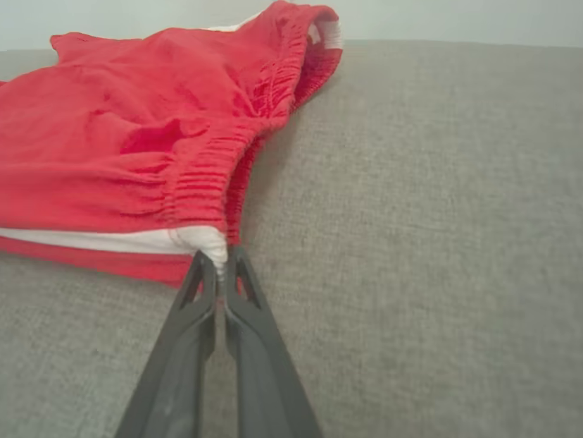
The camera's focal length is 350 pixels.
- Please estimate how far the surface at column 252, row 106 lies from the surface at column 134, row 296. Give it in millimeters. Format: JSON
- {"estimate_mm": 120}
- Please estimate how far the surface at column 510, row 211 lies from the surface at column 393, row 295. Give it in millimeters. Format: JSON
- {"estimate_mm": 64}
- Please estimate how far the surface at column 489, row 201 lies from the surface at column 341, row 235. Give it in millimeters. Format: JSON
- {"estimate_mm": 62}
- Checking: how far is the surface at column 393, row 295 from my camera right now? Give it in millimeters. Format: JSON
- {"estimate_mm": 120}
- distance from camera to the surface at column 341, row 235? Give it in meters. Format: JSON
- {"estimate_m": 0.138}
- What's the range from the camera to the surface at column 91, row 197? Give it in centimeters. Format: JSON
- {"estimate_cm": 12.8}
